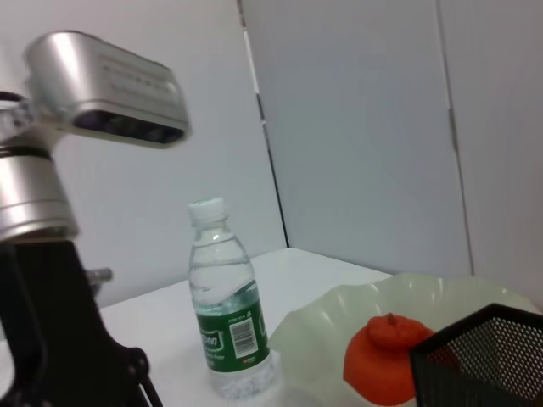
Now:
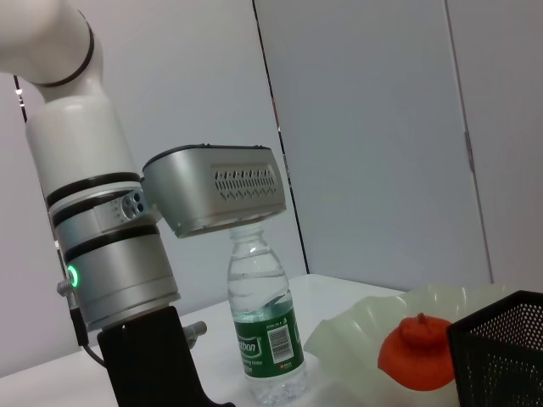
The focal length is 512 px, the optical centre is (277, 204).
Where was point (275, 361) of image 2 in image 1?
[237, 356]
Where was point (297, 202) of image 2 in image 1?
[277, 173]
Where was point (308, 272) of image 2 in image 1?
[287, 245]
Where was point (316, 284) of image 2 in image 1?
[295, 259]
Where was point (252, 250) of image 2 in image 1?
[215, 237]
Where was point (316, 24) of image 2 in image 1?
out of view
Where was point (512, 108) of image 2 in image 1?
[501, 86]
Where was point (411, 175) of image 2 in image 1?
[394, 151]
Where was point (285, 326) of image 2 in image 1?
[249, 320]
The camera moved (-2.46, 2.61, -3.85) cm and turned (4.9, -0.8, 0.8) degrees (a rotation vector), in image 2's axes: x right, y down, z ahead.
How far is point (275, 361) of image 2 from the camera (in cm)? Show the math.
In image 1: (237, 356)
Lens distortion: small
Corrected for the turn = (237, 356) rotated by (-4.9, 0.8, -0.8) degrees = (246, 405)
Shift in y = 405 − 361 = 44 px
Pixels from centre = 405 − 204 = 201 px
Depth = (focal length × move down − pixels from centre × move ahead) ÷ shift = (512 × 2.61 − 201 × (-3.85)) ÷ 44 = (1336.32 − (-773.85)) ÷ 44 = 2110.17 ÷ 44 = 48.0 cm
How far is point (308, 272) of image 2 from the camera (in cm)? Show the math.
In image 1: (287, 245)
Lens distortion: small
Corrected for the turn = (287, 245) rotated by (-4.9, 0.8, -0.8) degrees = (295, 289)
Shift in y = 289 − 272 = 17 px
Pixels from centre = 289 − 204 = 85 px
Depth = (focal length × move down − pixels from centre × move ahead) ÷ shift = (512 × 2.61 − 85 × (-3.85)) ÷ 17 = (1336.32 − (-327.25)) ÷ 17 = 1663.57 ÷ 17 = 97.9 cm
